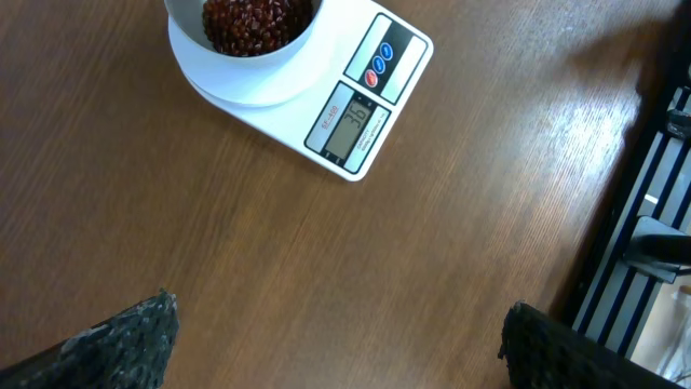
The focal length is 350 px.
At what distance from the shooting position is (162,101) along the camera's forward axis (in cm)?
33.4

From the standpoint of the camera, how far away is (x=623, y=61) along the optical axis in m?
0.346

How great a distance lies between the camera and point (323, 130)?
0.314 metres

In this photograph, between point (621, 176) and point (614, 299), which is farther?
point (621, 176)

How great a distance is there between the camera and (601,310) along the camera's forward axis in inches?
12.43

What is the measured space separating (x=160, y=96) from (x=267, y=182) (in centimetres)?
13.2

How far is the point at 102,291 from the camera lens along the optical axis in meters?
0.324

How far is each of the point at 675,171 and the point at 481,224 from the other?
188mm

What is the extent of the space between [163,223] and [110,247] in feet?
0.179

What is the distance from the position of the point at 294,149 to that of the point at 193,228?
121 millimetres

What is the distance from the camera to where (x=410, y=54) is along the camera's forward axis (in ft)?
1.062

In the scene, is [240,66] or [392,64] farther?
[392,64]

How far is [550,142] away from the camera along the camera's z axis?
0.340 m

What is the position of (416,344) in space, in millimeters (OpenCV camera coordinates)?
(66, 139, 327)

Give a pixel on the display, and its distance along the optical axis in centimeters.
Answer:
[348, 122], 31.7 centimeters

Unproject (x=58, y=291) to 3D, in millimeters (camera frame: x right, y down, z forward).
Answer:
(-267, 89, 323)

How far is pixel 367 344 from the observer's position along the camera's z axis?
0.326m

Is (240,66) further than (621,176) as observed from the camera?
No
